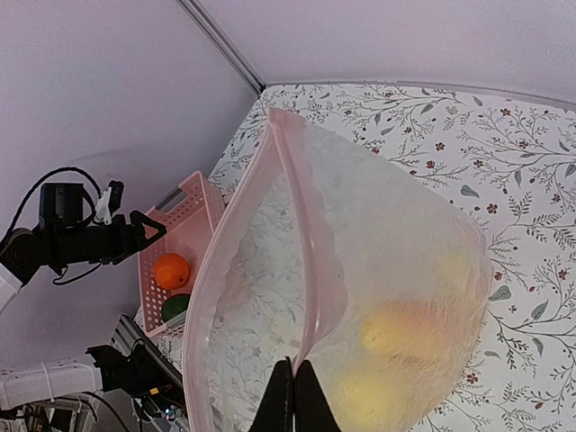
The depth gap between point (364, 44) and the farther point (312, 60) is 0.12 m.
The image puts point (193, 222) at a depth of 0.68 m.
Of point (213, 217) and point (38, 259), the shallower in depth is point (38, 259).
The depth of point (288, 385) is 0.08 m.
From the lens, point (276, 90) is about 0.77 m away.
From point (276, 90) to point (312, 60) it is 0.14 m.
